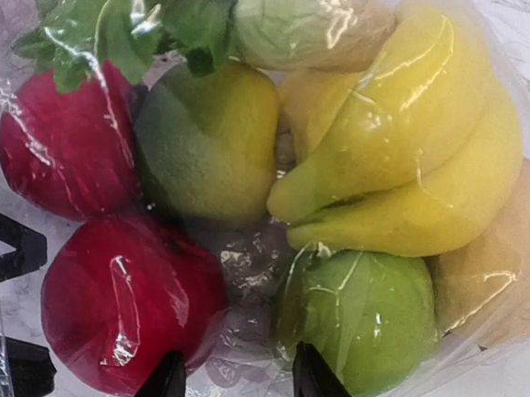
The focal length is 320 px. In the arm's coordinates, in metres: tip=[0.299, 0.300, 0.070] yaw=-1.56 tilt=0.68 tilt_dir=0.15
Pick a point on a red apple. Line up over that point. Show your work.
Red apple: pixel (134, 294)
Where the gripper would land: (250, 328)
Offset right in the image ≈ -0.029 m
Offset up in the image ≈ 0.022 m
Image right, in the arm's axes = (cos(yaw), sin(yaw)) = (cos(-1.56), sin(-1.56)) = (0.011, -1.000)
Image up, in the arm's axes = (-sin(yaw), cos(yaw)) = (1.000, 0.011)
Move = offset right × image right + offset up × image up = -0.029 × (0.011, -1.000) + 0.022 × (1.000, 0.011) = (0.022, 0.029) m
Goal = tip + move = (0.299, 0.300) + (0.022, 0.029) = (0.321, 0.329) m
Distance to move = √(0.022² + 0.029²) = 0.036 m
Lined up already (within 0.02 m)? 0.036 ≥ 0.02, so no
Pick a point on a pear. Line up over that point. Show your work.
Pear: pixel (206, 130)
Where the gripper would land: (250, 328)
Offset right in the image ≈ -0.009 m
Offset up in the image ≈ 0.075 m
Image right, in the arm's axes = (cos(yaw), sin(yaw)) = (cos(-1.56), sin(-1.56)) = (0.011, -1.000)
Image up, in the arm's axes = (-sin(yaw), cos(yaw)) = (1.000, 0.011)
Move = offset right × image right + offset up × image up = -0.009 × (0.011, -1.000) + 0.075 × (1.000, 0.011) = (0.075, 0.010) m
Goal = tip + move = (0.299, 0.300) + (0.075, 0.010) = (0.374, 0.310) m
Distance to move = √(0.075² + 0.010²) = 0.076 m
Lined up already (within 0.02 m)? 0.076 ≥ 0.02, so no
